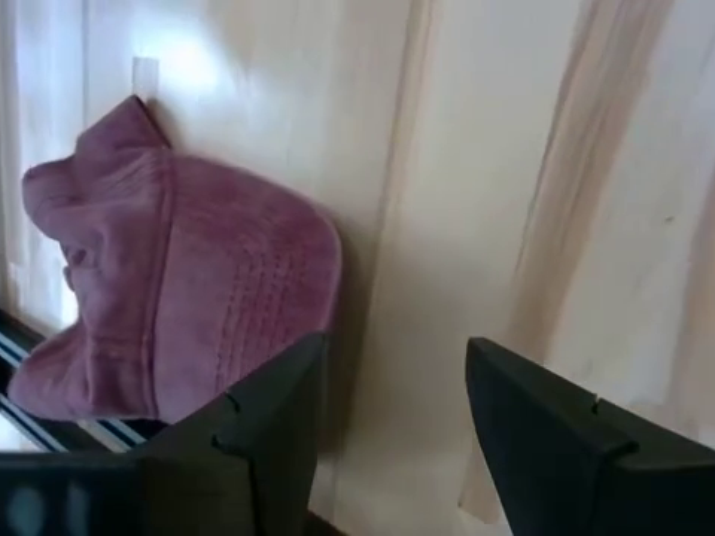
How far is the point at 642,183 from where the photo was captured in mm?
143

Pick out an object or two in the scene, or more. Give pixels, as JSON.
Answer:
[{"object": "hat", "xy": [176, 298]}]

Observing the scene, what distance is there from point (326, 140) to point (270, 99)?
3.6cm

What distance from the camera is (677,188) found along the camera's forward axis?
139 mm

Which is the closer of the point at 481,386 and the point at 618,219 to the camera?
the point at 481,386

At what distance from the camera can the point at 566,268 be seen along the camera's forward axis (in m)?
0.158

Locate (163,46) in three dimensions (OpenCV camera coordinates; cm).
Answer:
(-9.9, -11.3, 24.3)

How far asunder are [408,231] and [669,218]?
0.275 feet

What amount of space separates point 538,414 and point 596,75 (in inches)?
4.53

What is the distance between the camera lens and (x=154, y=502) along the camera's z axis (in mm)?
37

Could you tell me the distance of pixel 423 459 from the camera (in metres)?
0.199

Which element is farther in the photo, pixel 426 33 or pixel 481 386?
pixel 426 33

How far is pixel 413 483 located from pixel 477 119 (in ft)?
0.484

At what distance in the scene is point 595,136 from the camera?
0.485ft

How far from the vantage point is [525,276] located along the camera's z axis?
166 millimetres

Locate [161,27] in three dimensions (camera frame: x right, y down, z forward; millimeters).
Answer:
(-99, -122, 241)

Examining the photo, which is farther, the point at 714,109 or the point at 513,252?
the point at 513,252

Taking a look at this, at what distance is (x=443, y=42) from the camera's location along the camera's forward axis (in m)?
0.168
